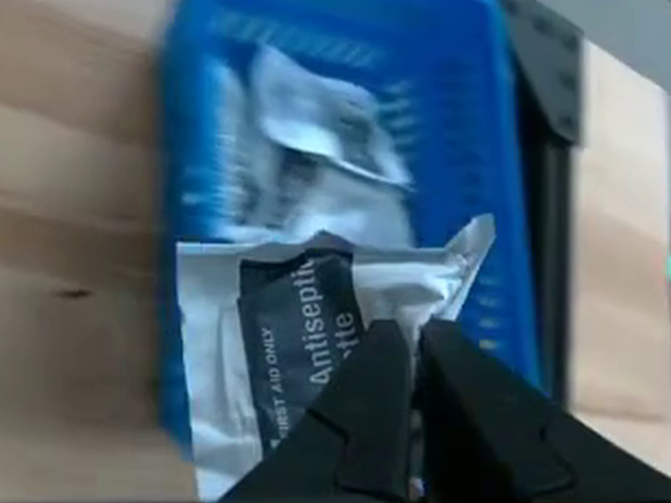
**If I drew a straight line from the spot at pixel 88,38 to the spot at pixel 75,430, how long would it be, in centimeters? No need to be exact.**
distance from the spot at pixel 88,38 to the spot at pixel 75,430 is roughly 11 cm

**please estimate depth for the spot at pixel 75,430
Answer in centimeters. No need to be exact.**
The camera sees the spot at pixel 75,430 at a depth of 20 cm.

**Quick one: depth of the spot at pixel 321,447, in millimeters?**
Seen from the camera, the spot at pixel 321,447 lies at a depth of 67 mm.

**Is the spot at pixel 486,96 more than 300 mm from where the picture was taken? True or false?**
false

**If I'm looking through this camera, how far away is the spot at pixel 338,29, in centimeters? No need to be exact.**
Looking through the camera, the spot at pixel 338,29 is about 24 cm away.

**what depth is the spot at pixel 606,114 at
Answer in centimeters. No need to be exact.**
The distance between the lens and the spot at pixel 606,114 is 37 cm.

